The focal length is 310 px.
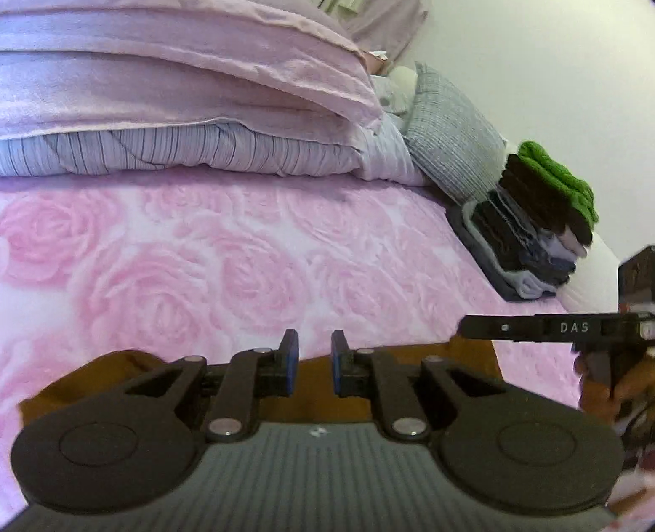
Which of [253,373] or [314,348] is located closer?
[253,373]

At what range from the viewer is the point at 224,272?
0.289 metres

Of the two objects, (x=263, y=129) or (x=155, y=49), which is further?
(x=263, y=129)

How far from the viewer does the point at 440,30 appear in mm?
1191

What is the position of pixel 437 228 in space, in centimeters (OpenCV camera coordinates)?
(24.7, -8.4, 66.2)

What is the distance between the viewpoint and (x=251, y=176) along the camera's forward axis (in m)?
0.420

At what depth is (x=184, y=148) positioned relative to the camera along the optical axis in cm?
31.6

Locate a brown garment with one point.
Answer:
(314,410)

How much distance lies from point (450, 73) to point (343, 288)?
4.585ft

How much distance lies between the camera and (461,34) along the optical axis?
1.116 meters

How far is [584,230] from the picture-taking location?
529 mm

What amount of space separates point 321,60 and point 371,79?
0.096 metres

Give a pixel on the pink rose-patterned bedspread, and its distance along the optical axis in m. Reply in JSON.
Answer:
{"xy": [226, 262], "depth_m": 0.297}

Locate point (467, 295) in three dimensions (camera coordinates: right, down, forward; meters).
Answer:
(0.247, 0.052, 0.507)

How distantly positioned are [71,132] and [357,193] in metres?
0.463

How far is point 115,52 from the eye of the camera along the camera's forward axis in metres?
0.194

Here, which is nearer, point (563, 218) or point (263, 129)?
point (263, 129)

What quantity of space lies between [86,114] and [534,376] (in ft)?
2.362

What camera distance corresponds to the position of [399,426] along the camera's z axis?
0.062m

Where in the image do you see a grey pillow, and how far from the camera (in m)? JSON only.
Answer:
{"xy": [449, 140], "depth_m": 0.688}
